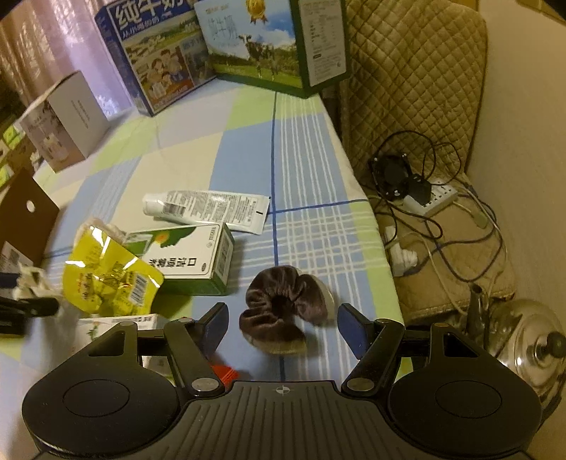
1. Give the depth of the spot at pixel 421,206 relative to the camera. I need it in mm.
569 millimeters.
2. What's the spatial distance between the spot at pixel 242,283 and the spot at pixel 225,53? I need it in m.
0.444 meters.
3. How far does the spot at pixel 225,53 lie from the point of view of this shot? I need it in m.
0.402 meters.
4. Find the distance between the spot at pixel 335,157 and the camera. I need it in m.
0.279 meters.
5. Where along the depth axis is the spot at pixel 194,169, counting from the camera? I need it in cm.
31.0 centimeters.
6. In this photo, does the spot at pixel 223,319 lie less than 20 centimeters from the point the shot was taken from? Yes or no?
Yes.
